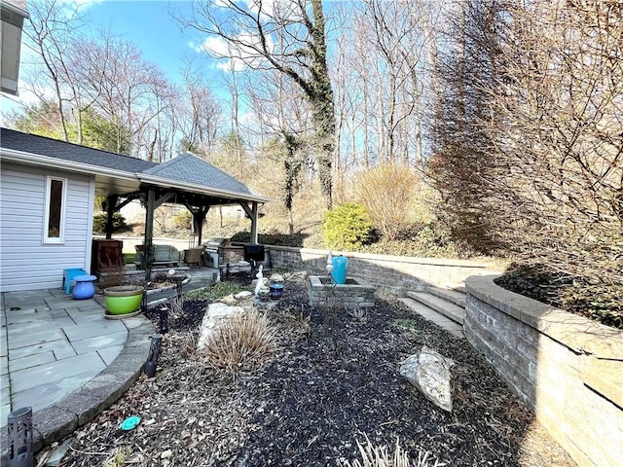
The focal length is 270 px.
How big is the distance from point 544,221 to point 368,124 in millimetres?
11894

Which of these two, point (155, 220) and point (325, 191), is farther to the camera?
point (155, 220)

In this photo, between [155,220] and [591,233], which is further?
[155,220]

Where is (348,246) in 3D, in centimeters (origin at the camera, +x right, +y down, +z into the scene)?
(102, 37, 768)

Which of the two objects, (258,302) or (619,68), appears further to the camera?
(258,302)

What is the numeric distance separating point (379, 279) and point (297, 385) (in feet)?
15.7

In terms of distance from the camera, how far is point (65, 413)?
188cm

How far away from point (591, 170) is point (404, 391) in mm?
2199

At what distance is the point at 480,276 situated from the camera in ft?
13.8

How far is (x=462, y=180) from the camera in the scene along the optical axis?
4.51m

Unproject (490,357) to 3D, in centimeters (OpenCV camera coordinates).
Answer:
(187, 130, 287)

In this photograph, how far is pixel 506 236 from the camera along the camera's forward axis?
3.18 metres

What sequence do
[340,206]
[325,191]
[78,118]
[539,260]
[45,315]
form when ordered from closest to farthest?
1. [539,260]
2. [45,315]
3. [340,206]
4. [325,191]
5. [78,118]

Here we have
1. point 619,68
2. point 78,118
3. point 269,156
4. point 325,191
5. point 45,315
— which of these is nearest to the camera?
point 619,68

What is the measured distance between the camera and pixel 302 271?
316 inches

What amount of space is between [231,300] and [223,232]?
9655mm

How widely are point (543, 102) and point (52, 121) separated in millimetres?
21369

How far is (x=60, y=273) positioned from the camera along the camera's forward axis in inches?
222

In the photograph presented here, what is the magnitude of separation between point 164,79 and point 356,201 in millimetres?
16691

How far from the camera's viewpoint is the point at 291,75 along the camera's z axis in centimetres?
1002

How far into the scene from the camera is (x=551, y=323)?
2027 mm

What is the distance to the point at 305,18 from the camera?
9.73 m

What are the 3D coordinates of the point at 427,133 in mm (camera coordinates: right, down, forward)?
(2398, -2057, 5645)
